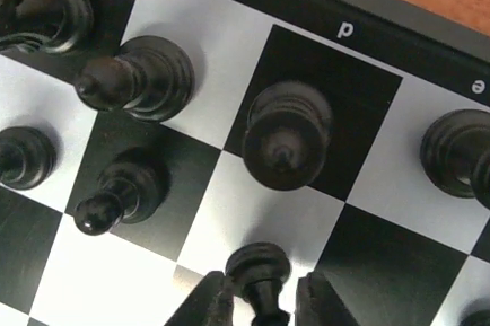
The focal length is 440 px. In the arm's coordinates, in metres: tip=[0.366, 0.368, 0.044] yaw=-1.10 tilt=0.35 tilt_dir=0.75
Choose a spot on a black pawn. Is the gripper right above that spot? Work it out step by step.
Black pawn: at (259, 267)
Where the gripper would land: (269, 289)
Error right in the picture ≈ -0.002 m
Error up in the picture ≈ 0.005 m
Picture right, in the arm's axes = (cos(yaw), sin(yaw)) = (cos(-1.10), sin(-1.10)) = (0.454, -0.891)
Picture up, in the arm's axes = (-sin(yaw), cos(yaw)) = (0.891, 0.454)
Move = error right × picture right + error up × picture up = -0.002 × (0.454, -0.891) + 0.005 × (0.891, 0.454) = (0.004, 0.004) m
New position = tip + move = (0.366, 0.368) + (0.004, 0.004) = (0.370, 0.372) m
Distance to move = √(0.004² + 0.004²) = 0.006 m
Lined up (within 0.02 m)? 0.006 < 0.02, so yes
